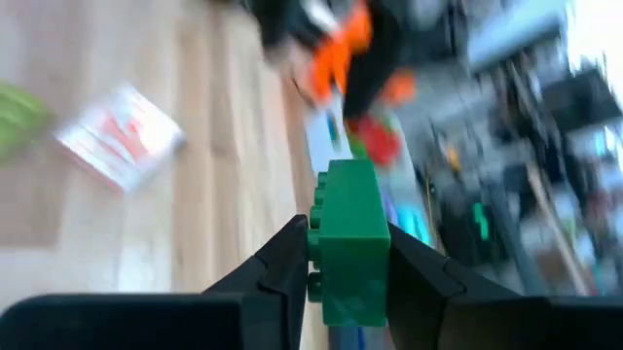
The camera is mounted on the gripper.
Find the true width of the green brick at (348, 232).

Roughly 22 mm.

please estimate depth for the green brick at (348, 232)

Roughly 86 mm.

